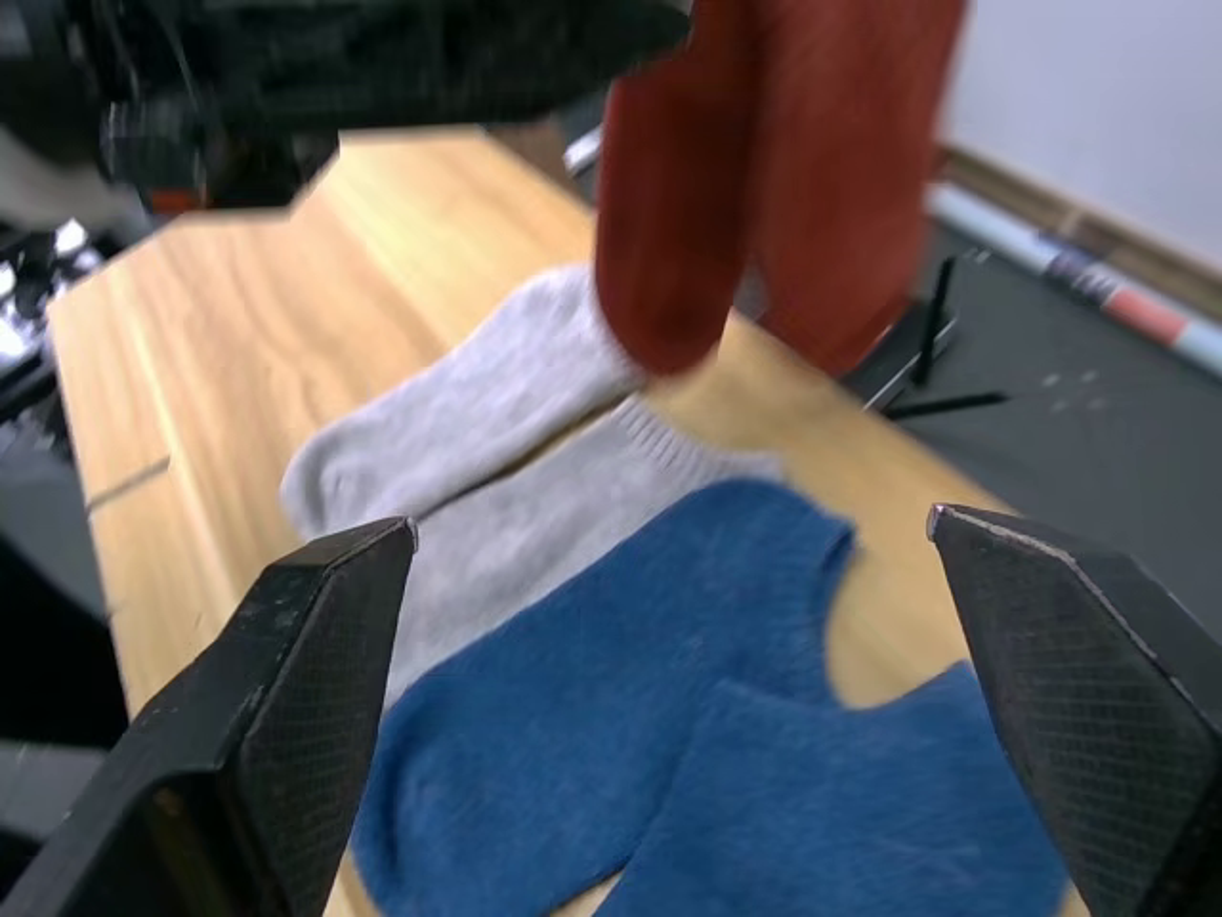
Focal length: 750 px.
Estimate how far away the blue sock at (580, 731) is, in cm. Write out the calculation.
Actual size ≈ 18.7 cm
Edge pixels: (365, 879), (848, 550)
Size in pixels = sqrt((848 - 365)^2 + (879 - 550)^2) = 584 px
Distance from the camera = focal length * actual size / size in pixels = 750 * 18.7 / 584 = 24.0 cm
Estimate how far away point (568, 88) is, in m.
0.13
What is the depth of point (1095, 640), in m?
0.07
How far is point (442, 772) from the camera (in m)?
0.24
